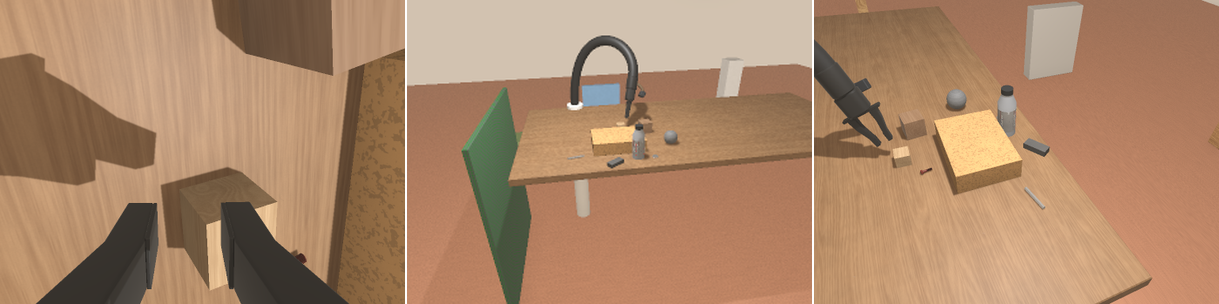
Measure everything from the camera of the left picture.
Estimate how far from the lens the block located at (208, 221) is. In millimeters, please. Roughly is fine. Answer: Depth: 140 millimeters.
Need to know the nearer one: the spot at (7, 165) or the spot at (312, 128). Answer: The spot at (7, 165) is in front.
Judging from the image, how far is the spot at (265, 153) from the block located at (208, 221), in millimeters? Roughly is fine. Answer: Straight line: 54 millimeters.
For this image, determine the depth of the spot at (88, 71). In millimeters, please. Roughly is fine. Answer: Somewhere near 123 millimeters.
